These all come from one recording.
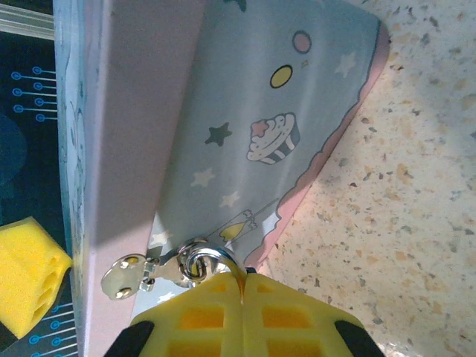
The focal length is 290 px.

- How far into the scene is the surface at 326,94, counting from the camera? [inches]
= 3.1
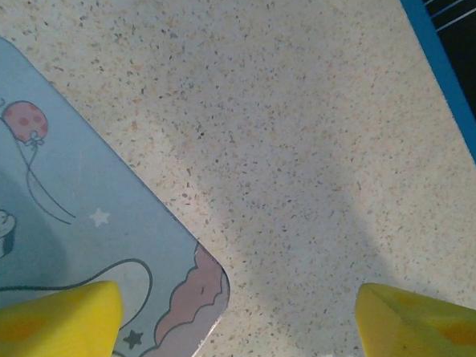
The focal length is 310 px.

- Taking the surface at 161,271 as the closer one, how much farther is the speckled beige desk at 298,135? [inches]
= 5.6
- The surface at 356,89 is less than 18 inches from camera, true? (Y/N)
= Y
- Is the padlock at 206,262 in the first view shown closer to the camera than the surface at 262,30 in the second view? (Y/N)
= Y
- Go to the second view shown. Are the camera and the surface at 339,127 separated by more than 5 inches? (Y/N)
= Y
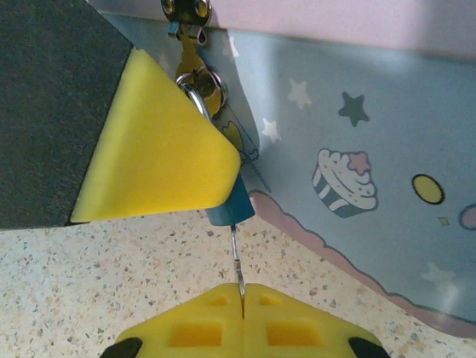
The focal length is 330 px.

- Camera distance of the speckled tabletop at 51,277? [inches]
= 7.9
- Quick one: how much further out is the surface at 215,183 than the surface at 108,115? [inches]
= 0.8
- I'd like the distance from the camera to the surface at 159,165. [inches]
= 2.7
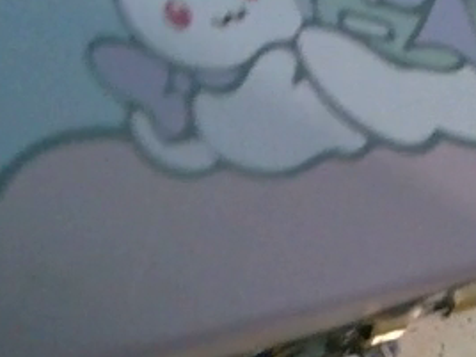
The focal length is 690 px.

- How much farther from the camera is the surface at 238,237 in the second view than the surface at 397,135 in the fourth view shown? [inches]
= 6.2
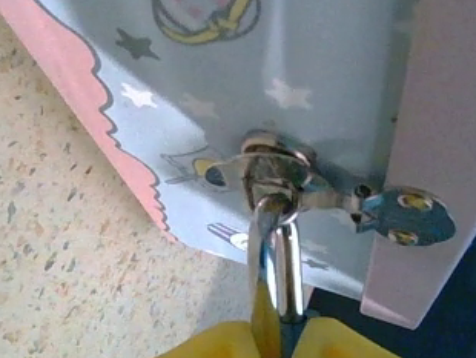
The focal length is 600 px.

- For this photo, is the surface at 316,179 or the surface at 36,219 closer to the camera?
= surface at 316,179
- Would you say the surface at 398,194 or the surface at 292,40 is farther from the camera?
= surface at 398,194
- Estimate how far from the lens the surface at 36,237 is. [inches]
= 5.2
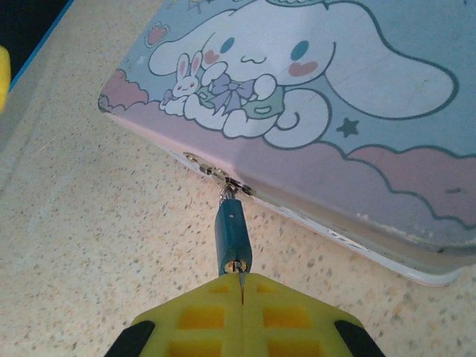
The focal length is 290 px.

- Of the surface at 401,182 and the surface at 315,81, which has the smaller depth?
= surface at 401,182
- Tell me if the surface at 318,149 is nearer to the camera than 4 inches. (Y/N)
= Y
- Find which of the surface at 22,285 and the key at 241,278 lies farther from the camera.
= surface at 22,285
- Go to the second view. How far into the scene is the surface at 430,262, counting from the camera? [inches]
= 12.3
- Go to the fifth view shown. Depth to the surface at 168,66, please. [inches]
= 3.3
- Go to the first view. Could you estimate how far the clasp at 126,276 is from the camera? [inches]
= 3.4
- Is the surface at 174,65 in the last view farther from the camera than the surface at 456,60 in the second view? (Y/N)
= N
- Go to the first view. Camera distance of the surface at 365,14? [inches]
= 3.0
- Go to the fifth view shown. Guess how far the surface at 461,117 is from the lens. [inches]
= 2.6
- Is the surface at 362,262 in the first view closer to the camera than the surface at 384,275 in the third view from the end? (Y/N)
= N
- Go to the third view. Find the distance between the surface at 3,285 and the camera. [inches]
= 8.1
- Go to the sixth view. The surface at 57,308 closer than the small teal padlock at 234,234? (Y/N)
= N
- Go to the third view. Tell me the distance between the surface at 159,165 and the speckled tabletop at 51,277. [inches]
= 6.8
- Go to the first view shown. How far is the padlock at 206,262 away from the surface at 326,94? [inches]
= 2.5
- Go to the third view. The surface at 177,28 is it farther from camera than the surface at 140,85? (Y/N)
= Y
